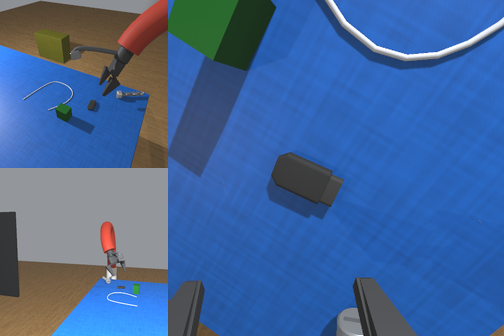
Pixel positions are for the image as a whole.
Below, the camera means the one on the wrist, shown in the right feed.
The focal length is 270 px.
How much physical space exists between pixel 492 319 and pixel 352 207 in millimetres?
124

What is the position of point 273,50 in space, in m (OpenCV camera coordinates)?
(-0.042, -0.078, 0.180)

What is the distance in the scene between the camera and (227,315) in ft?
0.754

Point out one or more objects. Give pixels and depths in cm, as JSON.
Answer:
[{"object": "plug", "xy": [306, 179], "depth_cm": 18.7}, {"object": "block", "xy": [219, 10], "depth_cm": 13.2}]

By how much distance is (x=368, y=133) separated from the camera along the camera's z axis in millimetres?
189

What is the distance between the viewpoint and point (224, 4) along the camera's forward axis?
0.131 metres

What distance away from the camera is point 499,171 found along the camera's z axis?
19.0 cm

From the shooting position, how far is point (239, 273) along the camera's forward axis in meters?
0.219

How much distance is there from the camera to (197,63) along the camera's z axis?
18.4 cm

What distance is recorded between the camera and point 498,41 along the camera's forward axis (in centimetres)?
17.5

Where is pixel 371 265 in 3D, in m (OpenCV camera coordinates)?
(0.025, 0.073, 0.209)

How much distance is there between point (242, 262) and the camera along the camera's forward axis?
0.216 meters
